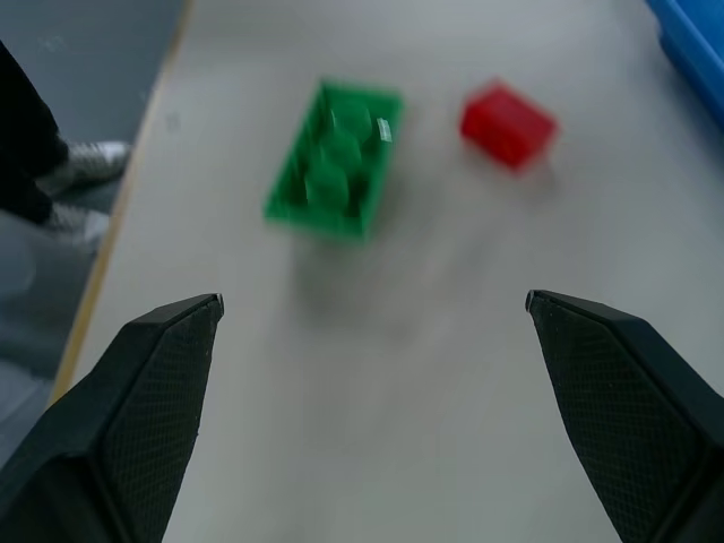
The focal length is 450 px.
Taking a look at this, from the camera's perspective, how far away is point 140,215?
6.47 inches

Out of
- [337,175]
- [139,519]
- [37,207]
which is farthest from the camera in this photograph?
[37,207]

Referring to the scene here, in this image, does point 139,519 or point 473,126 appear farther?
point 473,126

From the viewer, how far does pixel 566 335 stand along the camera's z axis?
0.087 m

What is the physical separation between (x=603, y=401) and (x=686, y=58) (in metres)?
0.191

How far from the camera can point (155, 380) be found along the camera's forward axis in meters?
0.067

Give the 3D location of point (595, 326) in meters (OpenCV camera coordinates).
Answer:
(0.041, 0.010, 0.077)

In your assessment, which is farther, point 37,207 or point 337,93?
point 37,207

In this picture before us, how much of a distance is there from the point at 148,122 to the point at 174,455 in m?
0.157

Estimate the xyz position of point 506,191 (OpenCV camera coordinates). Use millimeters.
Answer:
(59, -31, 177)

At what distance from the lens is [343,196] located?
0.148 meters

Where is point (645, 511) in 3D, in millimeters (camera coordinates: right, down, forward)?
(42, 35, 65)

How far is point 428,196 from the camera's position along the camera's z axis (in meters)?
0.174

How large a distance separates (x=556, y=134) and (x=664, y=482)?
0.163 m

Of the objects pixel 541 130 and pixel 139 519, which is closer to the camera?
pixel 139 519

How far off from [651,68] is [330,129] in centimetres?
16.2

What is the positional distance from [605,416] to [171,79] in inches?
8.17

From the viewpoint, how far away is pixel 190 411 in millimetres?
82

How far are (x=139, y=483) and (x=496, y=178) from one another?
16.1 centimetres

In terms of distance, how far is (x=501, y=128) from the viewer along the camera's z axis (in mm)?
176

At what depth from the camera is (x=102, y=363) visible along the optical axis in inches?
2.60

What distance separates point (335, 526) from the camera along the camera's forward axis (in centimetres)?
11.6

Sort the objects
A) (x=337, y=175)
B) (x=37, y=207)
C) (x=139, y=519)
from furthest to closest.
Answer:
(x=37, y=207) > (x=337, y=175) > (x=139, y=519)
